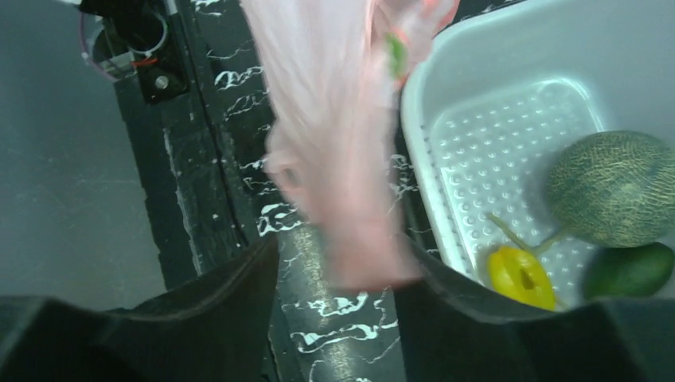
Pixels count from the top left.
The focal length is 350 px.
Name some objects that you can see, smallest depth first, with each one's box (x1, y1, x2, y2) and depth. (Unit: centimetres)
- green melon: [545, 131, 675, 248]; 31.0 cm
- dark green avocado: [582, 243, 675, 300]; 35.5 cm
- yellow pepper: [488, 246, 556, 310]; 37.5 cm
- white plastic bin: [401, 0, 675, 305]; 43.8 cm

